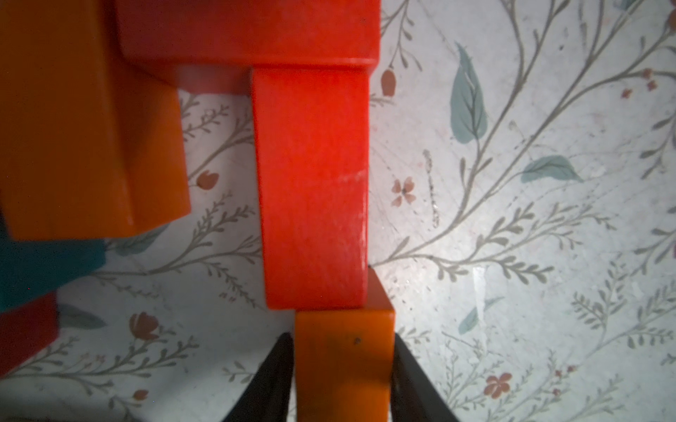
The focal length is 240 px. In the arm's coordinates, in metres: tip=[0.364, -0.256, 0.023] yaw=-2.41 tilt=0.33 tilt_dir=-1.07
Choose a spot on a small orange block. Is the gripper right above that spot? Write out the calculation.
Small orange block: at (344, 365)
Where the gripper would land: (338, 344)
Error right in the image ≈ 0.001 m
Error up in the image ≈ 0.011 m, ignoring height (the point only appears below the landing spot because of the viewpoint)
Image right, in the arm's axes = (cos(yaw), sin(yaw)) = (cos(-2.41), sin(-2.41)) = (-0.744, -0.668)
Image up, in the arm's axes = (-sin(yaw), cos(yaw)) = (0.668, -0.744)
Move = error right × image right + error up × image up = 0.001 × (-0.744, -0.668) + 0.011 × (0.668, -0.744) = (0.007, -0.009) m
Goal = tip + move = (0.364, -0.256) + (0.007, -0.009) = (0.371, -0.265) m
Length of the move = √(0.007² + (-0.009)²) = 0.011 m
Lined up (within 0.02 m)? 0.011 < 0.02, so yes
